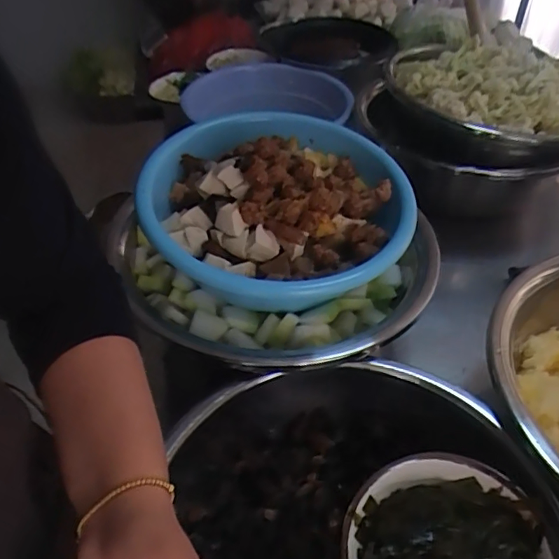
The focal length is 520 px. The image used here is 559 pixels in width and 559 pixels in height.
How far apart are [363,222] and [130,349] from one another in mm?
362

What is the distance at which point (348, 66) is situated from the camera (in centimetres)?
104.6

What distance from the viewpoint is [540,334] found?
2.231ft

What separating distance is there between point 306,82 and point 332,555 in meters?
0.77

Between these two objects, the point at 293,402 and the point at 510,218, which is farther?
the point at 510,218

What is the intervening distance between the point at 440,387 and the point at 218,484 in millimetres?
263

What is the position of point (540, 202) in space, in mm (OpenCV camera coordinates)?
(494, -145, 980)

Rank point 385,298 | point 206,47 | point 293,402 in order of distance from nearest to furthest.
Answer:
point 293,402 < point 385,298 < point 206,47

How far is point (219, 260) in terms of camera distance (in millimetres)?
570

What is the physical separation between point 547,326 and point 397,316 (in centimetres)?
23.2

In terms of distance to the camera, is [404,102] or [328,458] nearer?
[328,458]

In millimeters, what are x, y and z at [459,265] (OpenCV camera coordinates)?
(314, -25, 901)

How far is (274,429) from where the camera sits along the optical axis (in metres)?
0.59

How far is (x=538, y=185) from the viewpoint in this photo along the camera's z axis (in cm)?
96.2

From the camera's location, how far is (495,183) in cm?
86.8

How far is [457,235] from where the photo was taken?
42.19 inches

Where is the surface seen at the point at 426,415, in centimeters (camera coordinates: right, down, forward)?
(15.7, 14.6, 55.5)

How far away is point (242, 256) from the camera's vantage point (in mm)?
585

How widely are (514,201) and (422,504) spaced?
2.130 ft

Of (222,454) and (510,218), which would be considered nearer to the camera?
(222,454)

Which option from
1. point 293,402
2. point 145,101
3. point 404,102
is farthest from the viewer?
point 145,101

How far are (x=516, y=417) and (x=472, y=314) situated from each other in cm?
30.1

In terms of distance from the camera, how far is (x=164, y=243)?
0.56 metres
